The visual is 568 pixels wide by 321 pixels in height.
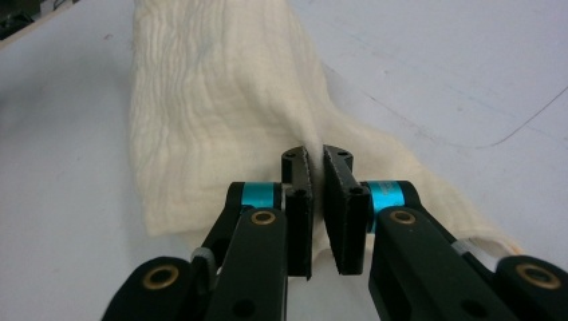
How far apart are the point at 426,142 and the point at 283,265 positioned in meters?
0.137

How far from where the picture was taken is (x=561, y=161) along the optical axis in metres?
0.140

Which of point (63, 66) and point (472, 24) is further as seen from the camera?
point (63, 66)

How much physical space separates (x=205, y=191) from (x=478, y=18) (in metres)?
0.218

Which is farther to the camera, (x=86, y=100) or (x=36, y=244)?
(x=86, y=100)

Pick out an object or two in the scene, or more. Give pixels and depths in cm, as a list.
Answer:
- cloth (216, 100): 13.9 cm

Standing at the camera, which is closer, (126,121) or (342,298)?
(342,298)

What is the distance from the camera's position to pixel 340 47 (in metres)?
0.219

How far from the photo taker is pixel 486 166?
147 millimetres

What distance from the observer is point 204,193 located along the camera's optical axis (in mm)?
136

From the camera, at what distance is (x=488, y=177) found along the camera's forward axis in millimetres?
144

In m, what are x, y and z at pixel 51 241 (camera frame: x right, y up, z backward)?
(-0.149, -0.052, -0.186)

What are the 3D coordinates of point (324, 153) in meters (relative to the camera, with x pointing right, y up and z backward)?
(0.015, 0.002, -0.105)

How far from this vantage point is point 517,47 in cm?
18.2

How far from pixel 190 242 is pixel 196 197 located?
0.103 ft

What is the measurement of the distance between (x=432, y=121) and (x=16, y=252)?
0.273 meters

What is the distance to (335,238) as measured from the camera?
86 mm

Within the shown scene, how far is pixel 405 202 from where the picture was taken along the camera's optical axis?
79mm
